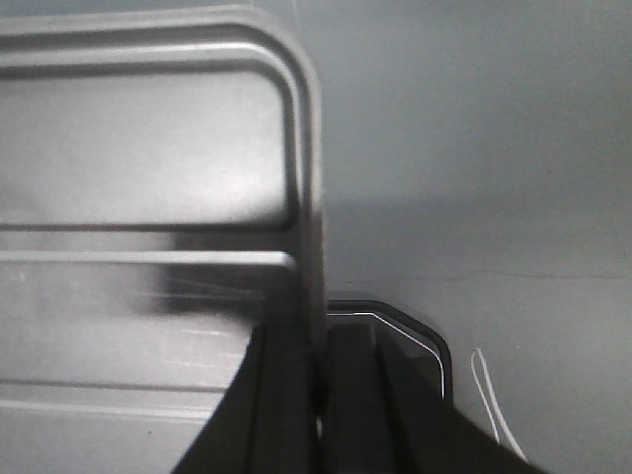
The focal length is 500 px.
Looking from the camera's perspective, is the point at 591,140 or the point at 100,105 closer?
the point at 100,105

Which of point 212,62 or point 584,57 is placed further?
point 584,57

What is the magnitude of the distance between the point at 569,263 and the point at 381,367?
944mm

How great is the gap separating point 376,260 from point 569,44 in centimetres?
50.4

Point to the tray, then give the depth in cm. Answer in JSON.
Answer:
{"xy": [141, 148], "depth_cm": 12.9}

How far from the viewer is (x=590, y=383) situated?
97.1 cm

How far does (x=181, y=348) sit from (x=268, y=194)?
0.050m

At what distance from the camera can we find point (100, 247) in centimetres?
13.6

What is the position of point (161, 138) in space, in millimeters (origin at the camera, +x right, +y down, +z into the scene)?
(-39, -25, 128)

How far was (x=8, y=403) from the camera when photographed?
15.8 cm

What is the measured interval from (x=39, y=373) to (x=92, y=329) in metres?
0.026

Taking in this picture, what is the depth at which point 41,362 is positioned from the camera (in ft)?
0.487

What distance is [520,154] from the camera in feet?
2.946

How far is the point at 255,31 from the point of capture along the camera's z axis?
0.109 meters

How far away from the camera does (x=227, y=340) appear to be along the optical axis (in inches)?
5.47

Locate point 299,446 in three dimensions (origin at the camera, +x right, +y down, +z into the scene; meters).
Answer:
(-0.002, 0.030, 0.074)

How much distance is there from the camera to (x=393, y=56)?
2.943 ft

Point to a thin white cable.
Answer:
(491, 404)

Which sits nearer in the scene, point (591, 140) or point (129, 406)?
point (129, 406)
